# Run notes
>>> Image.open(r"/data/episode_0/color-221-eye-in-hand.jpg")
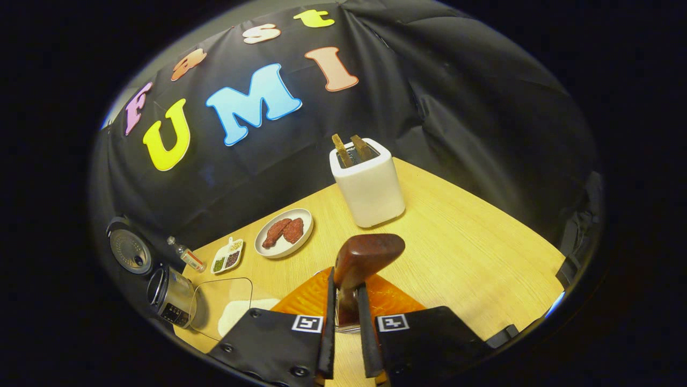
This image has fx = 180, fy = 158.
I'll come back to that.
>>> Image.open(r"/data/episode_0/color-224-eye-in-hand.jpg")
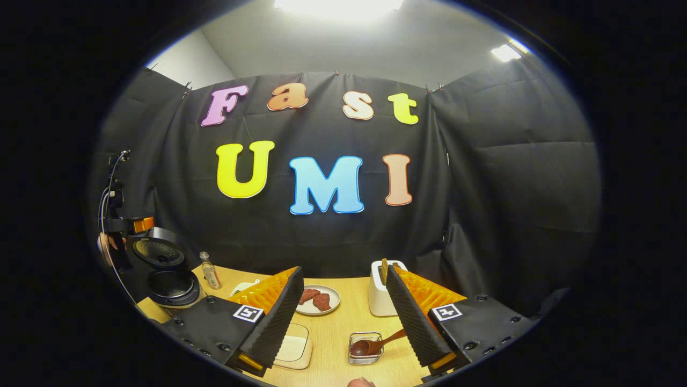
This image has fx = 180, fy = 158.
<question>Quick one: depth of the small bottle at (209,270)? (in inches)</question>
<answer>~18.3 inches</answer>
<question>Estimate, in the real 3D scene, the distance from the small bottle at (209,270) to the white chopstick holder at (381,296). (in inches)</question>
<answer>~25.5 inches</answer>
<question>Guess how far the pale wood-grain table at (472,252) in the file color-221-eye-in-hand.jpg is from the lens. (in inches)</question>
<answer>~8.5 inches</answer>
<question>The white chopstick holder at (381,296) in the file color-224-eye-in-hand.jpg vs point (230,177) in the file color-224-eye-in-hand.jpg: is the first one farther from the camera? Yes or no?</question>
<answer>No</answer>
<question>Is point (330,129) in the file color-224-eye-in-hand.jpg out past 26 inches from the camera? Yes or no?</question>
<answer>Yes</answer>
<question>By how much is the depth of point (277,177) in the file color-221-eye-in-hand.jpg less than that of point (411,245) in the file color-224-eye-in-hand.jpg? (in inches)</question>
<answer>10.1 inches</answer>
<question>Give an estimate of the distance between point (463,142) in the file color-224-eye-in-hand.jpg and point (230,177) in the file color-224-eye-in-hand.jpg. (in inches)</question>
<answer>~50.6 inches</answer>
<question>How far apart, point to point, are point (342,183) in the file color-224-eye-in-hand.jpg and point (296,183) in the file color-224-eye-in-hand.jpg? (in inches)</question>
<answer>~9.0 inches</answer>
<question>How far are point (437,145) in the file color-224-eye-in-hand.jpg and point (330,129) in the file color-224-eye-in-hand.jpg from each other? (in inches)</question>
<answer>~26.0 inches</answer>
